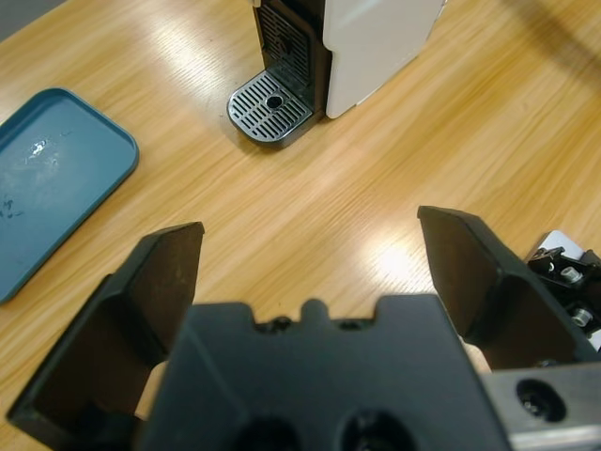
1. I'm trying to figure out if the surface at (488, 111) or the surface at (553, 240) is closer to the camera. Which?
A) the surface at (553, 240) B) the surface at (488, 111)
A
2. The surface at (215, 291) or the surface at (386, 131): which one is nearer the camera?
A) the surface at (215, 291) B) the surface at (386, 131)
A
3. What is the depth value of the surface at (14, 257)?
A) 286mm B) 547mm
A
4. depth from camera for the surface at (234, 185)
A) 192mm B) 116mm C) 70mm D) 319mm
D
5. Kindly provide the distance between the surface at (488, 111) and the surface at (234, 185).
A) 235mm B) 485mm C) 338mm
C
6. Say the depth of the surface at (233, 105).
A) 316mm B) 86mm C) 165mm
A
